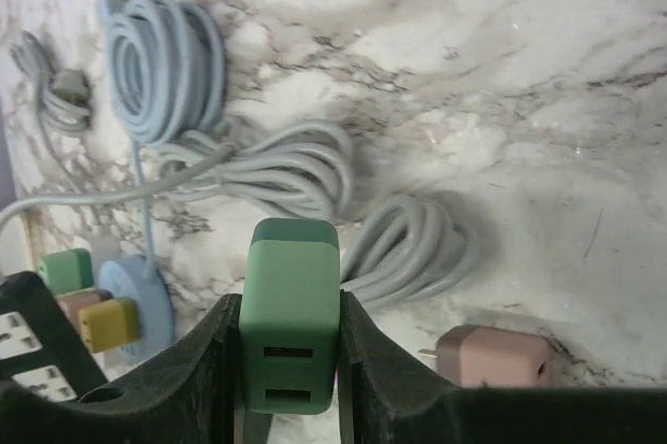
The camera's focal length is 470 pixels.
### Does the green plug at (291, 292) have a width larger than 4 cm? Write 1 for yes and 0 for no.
0

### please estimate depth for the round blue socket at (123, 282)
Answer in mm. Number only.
455

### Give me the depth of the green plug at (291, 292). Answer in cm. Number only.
12.0

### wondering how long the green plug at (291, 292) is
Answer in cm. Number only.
5.5

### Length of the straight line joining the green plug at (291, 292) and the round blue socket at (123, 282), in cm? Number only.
37.9

